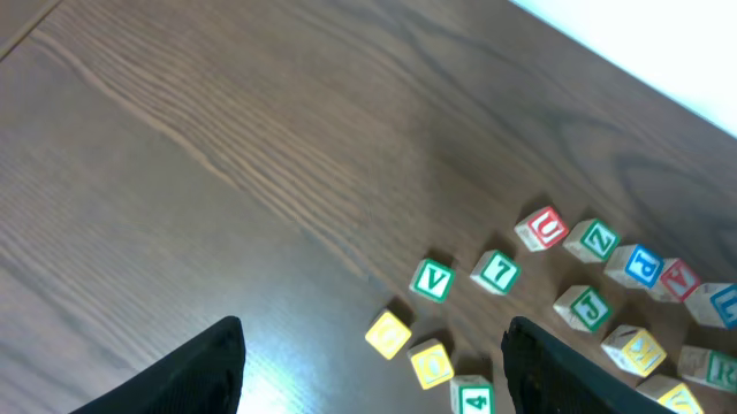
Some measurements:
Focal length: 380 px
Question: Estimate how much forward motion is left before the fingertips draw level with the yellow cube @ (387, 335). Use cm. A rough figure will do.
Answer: 17 cm

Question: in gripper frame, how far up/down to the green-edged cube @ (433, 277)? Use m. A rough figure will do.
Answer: 0.13 m down

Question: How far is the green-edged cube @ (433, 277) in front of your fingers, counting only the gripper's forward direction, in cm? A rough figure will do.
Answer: 20 cm

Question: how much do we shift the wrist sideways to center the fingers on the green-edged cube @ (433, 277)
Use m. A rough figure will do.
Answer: 0.06 m to the right

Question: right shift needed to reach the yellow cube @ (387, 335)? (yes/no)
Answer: yes

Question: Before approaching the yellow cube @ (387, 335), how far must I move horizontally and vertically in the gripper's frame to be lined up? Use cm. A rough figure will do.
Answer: 1 cm to the right / 17 cm down

